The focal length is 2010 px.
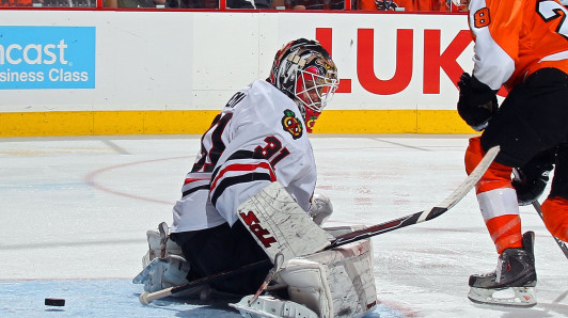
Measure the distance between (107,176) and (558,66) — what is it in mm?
6152

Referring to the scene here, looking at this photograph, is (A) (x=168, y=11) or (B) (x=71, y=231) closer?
(B) (x=71, y=231)

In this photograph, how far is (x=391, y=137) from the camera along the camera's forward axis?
16.6 m

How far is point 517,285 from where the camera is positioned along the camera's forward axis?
548cm

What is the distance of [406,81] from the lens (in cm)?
1713

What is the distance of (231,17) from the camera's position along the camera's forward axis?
16.6 metres

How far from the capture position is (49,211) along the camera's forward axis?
907cm

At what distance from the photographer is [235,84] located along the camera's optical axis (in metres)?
16.5

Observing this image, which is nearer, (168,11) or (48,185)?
(48,185)

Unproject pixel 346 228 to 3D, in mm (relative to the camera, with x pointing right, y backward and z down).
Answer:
(184, -5929, 206)

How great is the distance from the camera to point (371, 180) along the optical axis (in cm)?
1139

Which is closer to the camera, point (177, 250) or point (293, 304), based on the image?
point (293, 304)

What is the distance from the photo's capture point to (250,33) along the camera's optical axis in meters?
16.6

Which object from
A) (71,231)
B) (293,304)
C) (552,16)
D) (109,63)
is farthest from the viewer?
(109,63)

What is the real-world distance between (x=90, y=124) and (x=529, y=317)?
10.7 meters

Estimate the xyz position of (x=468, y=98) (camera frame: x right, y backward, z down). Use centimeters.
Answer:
(53, -585, -18)

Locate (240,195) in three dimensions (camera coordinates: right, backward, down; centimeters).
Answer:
(-11, -500, 9)

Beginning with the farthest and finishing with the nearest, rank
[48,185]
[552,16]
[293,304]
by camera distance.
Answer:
[48,185]
[552,16]
[293,304]

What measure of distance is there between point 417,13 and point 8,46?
374 centimetres

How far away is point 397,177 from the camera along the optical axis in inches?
461

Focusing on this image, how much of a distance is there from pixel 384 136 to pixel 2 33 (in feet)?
11.1

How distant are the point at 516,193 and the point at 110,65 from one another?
10.3 metres

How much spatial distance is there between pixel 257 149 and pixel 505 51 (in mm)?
886
